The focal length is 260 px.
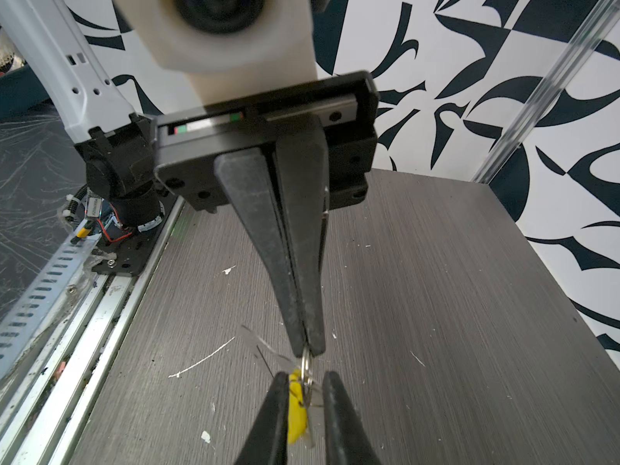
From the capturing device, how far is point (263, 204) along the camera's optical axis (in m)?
0.10

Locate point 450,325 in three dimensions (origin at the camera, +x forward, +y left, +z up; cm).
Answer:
(39.7, -21.5, -13.4)

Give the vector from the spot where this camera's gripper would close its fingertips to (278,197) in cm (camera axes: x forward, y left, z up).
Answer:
(1.3, 1.2, 6.5)

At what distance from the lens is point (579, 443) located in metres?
0.32

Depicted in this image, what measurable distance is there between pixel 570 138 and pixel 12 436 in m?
0.94

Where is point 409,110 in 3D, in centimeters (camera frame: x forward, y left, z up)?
(62.8, -23.7, 27.4)

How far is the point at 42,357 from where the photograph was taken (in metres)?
0.28

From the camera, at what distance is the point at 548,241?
1.832 ft

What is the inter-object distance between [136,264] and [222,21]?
0.39 meters

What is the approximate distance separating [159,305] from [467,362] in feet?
1.40

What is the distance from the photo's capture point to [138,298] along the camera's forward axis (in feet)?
1.12

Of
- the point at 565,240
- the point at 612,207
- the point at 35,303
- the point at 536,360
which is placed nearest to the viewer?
the point at 35,303

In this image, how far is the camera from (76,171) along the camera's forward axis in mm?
459

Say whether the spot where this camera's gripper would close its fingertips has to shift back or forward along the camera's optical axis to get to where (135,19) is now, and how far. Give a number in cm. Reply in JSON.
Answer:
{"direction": "back", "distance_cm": 4.3}

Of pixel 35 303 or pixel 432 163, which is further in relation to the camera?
pixel 432 163

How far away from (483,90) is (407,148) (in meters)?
0.19

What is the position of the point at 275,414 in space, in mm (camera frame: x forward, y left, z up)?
(73, 10, -48)

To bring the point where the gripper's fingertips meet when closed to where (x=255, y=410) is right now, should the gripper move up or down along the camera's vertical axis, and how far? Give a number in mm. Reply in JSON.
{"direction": "down", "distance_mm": 132}

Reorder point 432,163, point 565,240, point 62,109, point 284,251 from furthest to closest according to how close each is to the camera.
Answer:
point 432,163
point 565,240
point 62,109
point 284,251

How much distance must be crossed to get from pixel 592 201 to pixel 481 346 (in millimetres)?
367

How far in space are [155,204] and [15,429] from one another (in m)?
0.27

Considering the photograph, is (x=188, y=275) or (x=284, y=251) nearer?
(x=284, y=251)

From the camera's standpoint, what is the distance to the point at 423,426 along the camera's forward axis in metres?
0.30

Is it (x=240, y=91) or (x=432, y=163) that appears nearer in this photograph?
(x=240, y=91)

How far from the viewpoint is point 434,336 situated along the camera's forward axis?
1.251 ft

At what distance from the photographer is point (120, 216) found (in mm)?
366

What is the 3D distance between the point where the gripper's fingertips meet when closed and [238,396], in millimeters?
243
